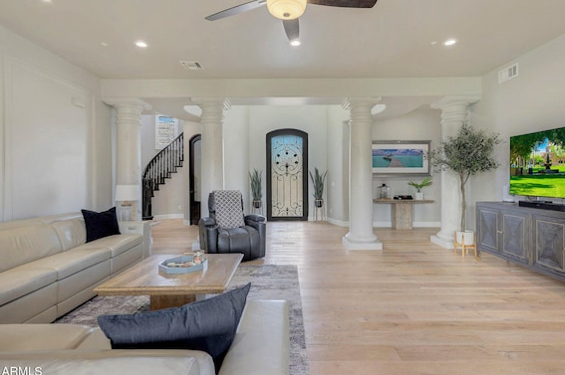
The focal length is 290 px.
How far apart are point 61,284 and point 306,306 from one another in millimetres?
2272

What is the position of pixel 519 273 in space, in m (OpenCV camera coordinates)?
(3.16, 1.13, 3.77)

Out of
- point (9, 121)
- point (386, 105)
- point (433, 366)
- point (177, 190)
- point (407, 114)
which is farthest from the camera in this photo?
point (177, 190)

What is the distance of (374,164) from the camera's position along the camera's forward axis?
717 centimetres

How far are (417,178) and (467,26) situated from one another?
459 cm

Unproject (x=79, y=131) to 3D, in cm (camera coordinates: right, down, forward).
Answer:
(-316, -88, 452)

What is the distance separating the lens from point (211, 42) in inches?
141

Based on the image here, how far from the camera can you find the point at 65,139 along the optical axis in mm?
4225

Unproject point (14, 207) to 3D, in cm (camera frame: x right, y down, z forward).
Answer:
(-318, 23, 348)

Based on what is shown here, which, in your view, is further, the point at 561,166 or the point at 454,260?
the point at 454,260

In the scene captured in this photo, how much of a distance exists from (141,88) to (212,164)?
1.79 metres

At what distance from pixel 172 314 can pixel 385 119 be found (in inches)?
283

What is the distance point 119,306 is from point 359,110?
448cm

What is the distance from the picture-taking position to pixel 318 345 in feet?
7.34

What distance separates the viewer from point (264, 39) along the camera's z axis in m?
3.49

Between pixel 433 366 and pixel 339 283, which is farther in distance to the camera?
pixel 339 283

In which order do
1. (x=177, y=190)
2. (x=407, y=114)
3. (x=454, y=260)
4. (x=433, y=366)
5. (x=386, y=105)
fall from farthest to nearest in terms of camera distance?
(x=177, y=190)
(x=407, y=114)
(x=386, y=105)
(x=454, y=260)
(x=433, y=366)

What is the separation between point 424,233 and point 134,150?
6.21 meters

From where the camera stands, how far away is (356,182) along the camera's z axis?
16.8ft

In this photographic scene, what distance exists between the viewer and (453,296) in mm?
3078

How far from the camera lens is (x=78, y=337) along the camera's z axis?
156cm

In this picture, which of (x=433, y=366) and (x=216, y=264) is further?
(x=216, y=264)

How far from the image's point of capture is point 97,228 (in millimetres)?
3865
